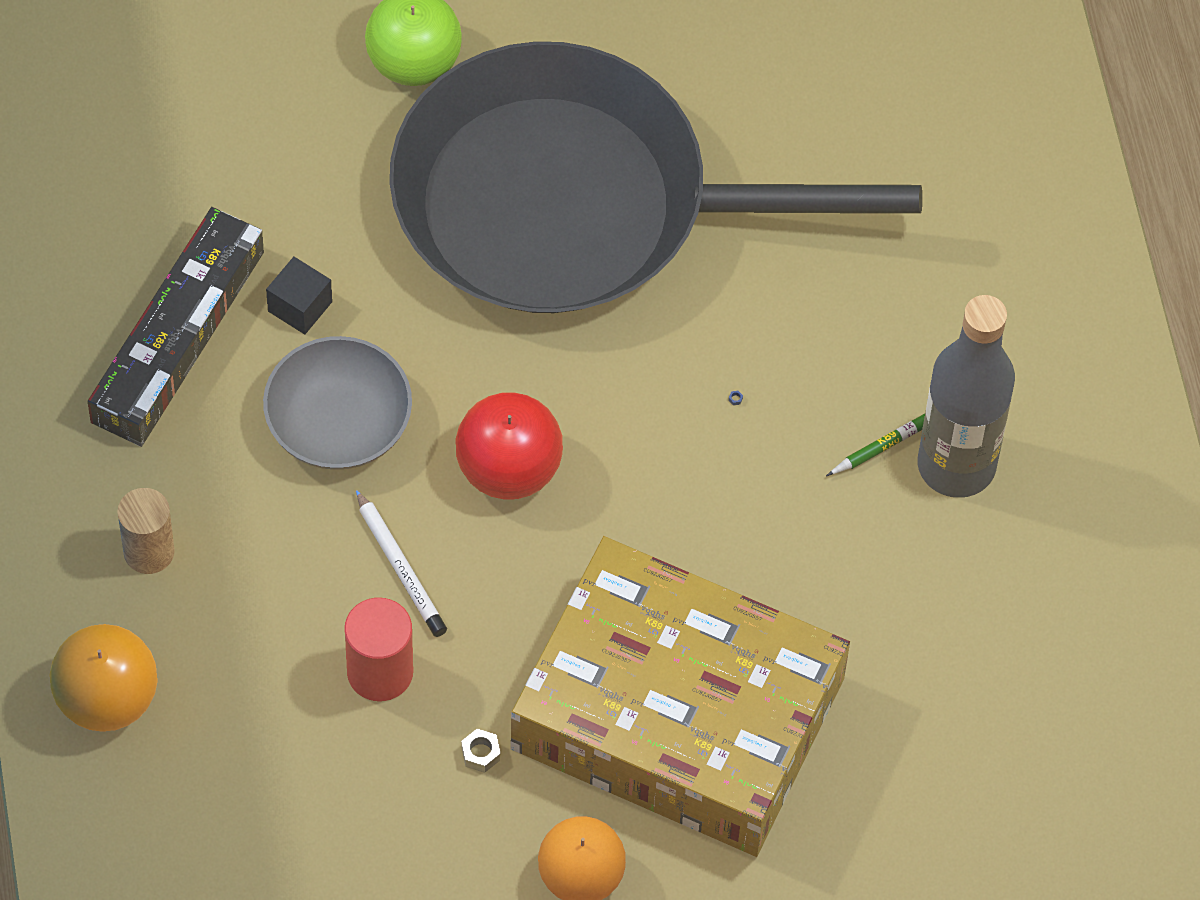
Let me check the distance from the pen located at (880, 445) to the nut located at (477, 740).
0.39 metres
distance camera the pen located at (880, 445)
3.65 metres
How far is the nut located at (477, 740) from me, looking through this camera?
3.54 metres
Camera distance of point (428, 828)?
3.51 metres
How far is the cube located at (299, 295) from me, looking through this camera?
3.67 metres
